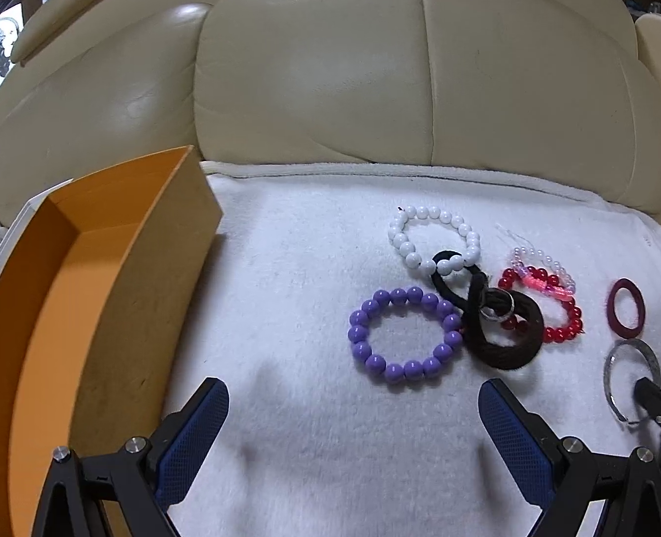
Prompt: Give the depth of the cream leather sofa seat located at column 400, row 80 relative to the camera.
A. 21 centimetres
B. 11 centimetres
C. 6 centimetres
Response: A

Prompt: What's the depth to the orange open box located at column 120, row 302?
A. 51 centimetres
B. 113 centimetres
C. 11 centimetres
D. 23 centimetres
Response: C

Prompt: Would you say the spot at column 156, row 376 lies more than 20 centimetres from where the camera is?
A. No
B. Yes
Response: A

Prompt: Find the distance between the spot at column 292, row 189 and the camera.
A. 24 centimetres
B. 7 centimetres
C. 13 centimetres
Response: A

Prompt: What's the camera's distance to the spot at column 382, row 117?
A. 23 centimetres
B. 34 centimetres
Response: A

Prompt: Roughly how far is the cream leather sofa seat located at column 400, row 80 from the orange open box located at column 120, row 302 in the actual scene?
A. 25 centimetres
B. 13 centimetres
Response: A

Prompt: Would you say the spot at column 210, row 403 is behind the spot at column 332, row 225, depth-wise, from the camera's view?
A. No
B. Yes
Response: A

